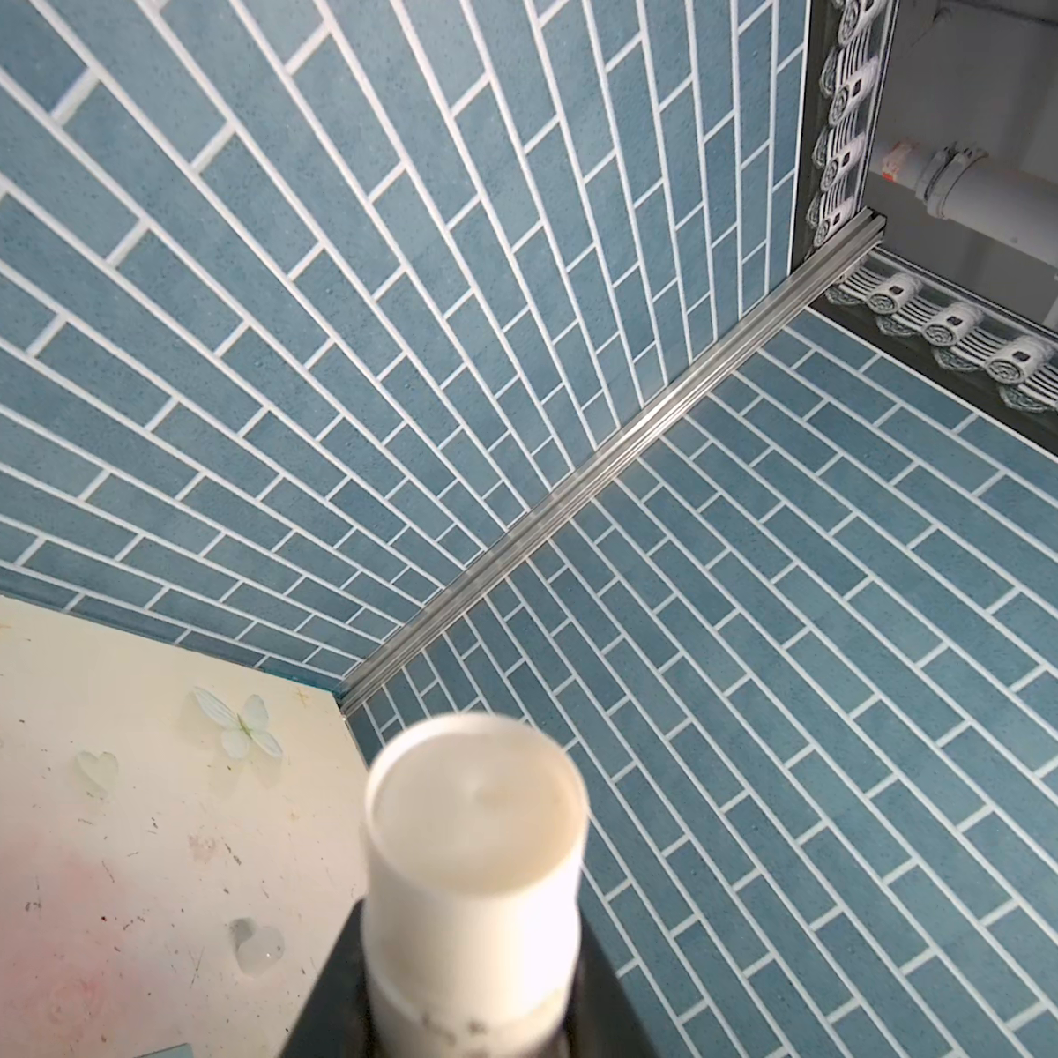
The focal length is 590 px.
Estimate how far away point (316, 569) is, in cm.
70.3
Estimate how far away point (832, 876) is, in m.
0.600
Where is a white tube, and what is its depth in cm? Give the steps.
Location: (474, 787)
Opposite edges: (367, 884), (576, 888)
Apparent span = √((576 - 367)² + (888 - 884)²) = 209 px
Actual span ≈ 2.2 cm
Distance = focal length · actual span / apparent span = 590 · 2.2 / 209 = 6.2 cm
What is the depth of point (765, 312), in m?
0.793
